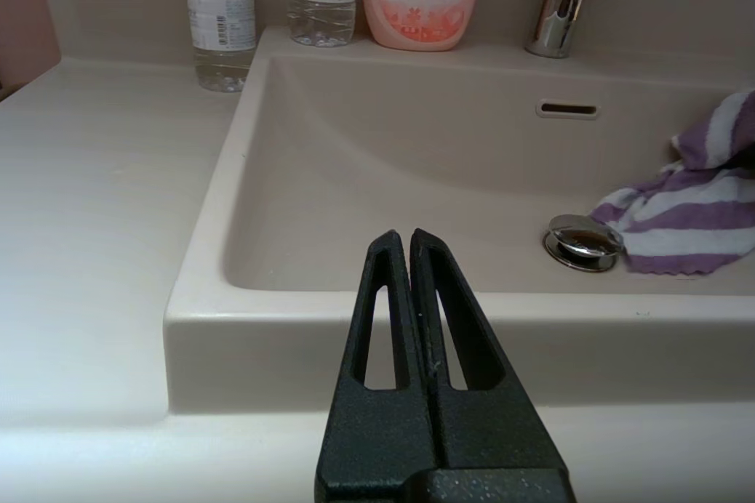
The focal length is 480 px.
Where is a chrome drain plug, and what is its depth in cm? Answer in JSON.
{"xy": [584, 244], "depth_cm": 41.3}
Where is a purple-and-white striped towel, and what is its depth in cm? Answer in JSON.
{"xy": [694, 216], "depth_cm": 42.1}
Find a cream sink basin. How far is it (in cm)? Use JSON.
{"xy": [387, 139], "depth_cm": 45.4}
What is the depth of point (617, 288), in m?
0.389
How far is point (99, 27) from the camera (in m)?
0.486
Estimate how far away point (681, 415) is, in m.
0.214
